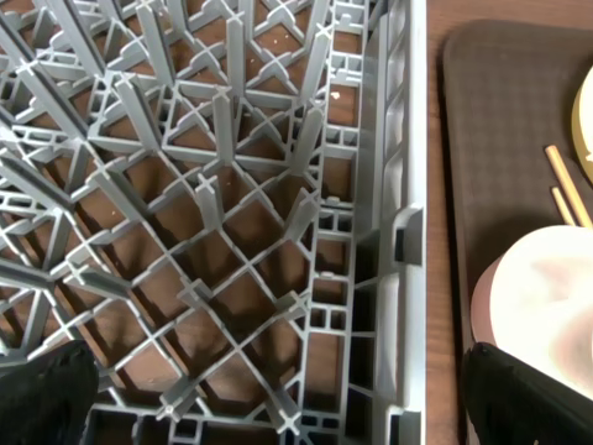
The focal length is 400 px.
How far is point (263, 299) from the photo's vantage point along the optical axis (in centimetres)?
27.8

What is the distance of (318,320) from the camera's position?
0.275 meters

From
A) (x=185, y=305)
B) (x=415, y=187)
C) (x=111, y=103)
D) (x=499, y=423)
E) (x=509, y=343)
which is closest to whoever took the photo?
(x=499, y=423)

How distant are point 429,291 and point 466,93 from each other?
17.6cm

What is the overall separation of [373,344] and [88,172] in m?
0.227

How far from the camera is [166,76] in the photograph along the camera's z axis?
28.7 cm

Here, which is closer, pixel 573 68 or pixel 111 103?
pixel 111 103

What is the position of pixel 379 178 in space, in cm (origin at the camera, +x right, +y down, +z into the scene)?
(5.2, -2.8, 25.7)

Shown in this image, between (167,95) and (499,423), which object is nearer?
(499,423)

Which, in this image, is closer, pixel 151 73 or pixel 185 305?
pixel 185 305

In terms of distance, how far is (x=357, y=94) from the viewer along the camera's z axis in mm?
329

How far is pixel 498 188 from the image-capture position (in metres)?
0.328

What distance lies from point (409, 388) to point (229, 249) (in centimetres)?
15.2

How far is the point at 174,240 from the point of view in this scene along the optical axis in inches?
11.08

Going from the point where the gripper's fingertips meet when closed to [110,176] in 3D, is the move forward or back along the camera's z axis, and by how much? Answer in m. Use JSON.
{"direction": "forward", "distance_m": 0.102}

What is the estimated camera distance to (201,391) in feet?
0.837

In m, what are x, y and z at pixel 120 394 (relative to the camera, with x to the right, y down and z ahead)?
(-0.109, 0.107, 0.241)

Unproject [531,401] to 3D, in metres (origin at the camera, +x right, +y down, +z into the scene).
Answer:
(0.042, 0.032, 0.073)

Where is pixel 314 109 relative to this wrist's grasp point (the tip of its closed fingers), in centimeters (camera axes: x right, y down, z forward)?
(1.6, -9.6, 12.5)

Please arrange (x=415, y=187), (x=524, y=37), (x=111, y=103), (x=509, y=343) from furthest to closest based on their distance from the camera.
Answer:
1. (x=524, y=37)
2. (x=111, y=103)
3. (x=509, y=343)
4. (x=415, y=187)

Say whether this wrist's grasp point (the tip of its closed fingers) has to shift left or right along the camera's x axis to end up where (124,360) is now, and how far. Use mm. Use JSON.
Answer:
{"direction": "left", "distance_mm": 105}

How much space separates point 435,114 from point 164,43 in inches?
8.66

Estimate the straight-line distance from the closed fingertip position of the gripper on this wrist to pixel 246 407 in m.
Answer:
0.187

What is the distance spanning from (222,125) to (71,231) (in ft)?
0.440

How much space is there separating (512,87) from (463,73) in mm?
44

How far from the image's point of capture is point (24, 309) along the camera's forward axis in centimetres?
25.5

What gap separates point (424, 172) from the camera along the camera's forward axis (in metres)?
0.211
